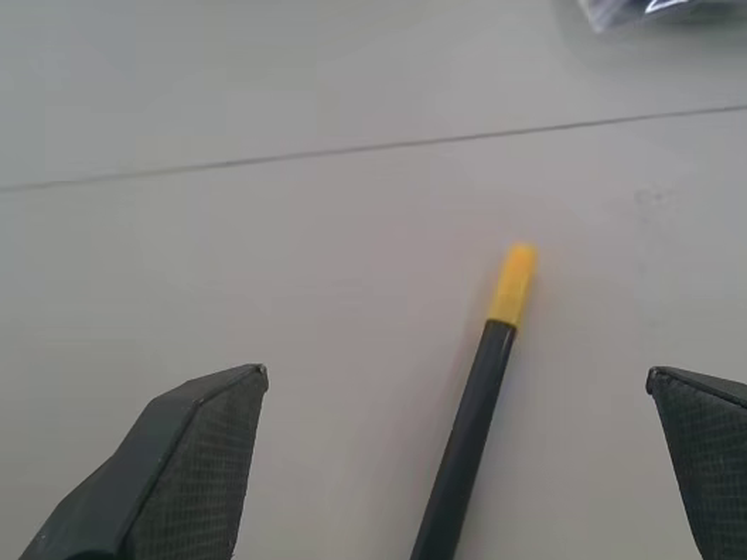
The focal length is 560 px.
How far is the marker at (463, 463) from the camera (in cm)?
14.7
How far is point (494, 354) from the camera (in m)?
0.17
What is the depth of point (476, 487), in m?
0.15
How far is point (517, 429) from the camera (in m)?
0.16
